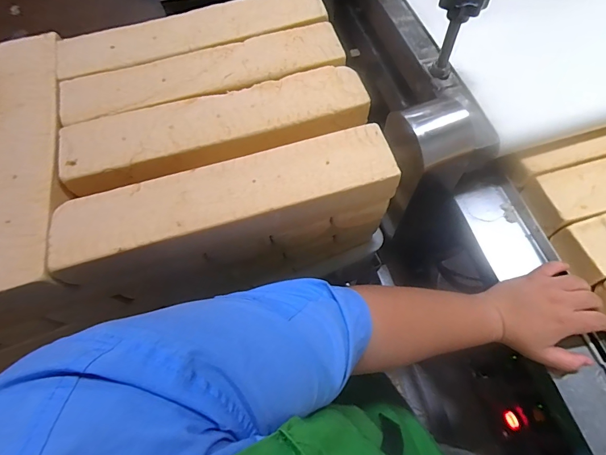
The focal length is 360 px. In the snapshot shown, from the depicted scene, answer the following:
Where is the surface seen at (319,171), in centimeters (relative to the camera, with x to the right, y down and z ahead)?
(1.8, -6.1, 38.5)

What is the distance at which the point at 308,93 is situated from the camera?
42.8cm

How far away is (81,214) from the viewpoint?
373mm

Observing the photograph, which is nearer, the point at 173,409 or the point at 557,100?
the point at 173,409

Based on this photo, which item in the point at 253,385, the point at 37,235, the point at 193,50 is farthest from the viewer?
the point at 193,50

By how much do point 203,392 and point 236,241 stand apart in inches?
8.50

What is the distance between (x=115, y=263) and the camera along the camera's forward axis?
37.3 centimetres

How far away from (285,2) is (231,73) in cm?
13.9

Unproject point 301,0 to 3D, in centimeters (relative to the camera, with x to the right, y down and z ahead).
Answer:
(-0.2, -31.9, 48.6)

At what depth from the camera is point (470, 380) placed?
1041 mm

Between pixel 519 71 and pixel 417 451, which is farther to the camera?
pixel 519 71

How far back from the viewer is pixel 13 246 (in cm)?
36.0

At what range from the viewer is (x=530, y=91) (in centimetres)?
58.3

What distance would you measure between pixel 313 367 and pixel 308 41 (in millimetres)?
395

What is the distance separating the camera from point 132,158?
0.40m

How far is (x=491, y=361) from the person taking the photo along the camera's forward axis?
1.02m

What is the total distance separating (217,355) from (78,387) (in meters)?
0.07

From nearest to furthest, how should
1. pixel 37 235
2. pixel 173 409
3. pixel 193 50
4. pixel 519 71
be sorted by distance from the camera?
pixel 173 409 < pixel 37 235 < pixel 193 50 < pixel 519 71

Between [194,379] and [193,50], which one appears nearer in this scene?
[194,379]

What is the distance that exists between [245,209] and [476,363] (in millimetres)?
954

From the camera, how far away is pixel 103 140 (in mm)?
412

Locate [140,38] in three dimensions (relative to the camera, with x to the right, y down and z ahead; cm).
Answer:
(-21.8, -25.6, 48.0)

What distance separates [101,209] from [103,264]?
5.5 centimetres
